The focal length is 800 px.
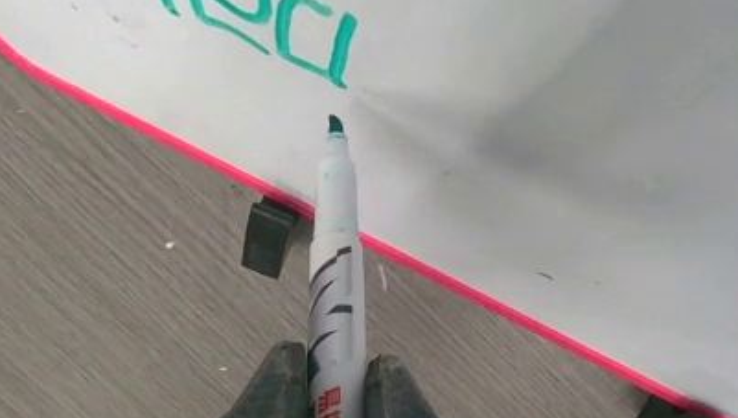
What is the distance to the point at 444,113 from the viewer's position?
171 mm

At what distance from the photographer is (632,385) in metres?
0.268

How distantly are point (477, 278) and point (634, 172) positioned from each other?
0.082 m

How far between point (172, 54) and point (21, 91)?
10.7cm

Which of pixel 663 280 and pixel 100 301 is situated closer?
pixel 663 280

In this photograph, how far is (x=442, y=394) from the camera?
0.280m

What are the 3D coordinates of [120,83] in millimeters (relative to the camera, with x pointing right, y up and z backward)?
(-71, 35, -229)

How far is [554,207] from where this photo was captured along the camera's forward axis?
7.19 inches

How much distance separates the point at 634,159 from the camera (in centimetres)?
15.6

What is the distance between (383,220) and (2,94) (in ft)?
0.491

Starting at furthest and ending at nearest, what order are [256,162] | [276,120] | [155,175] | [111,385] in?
[111,385], [155,175], [256,162], [276,120]

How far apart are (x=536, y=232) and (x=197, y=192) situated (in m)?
0.130

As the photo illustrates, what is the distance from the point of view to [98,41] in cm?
21.3

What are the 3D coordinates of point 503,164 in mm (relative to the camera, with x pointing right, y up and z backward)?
(30, 9, -178)

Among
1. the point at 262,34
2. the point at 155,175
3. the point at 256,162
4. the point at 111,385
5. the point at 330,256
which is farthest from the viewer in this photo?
the point at 111,385

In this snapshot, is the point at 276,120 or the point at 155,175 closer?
the point at 276,120

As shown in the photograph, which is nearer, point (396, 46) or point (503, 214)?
point (396, 46)

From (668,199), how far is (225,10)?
101mm

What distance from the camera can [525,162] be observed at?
0.173 m

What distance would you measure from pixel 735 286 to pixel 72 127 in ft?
0.712

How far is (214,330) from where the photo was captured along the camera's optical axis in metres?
0.288

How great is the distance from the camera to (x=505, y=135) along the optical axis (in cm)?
16.8

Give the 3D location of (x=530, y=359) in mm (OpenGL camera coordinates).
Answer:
(56, -52, -271)
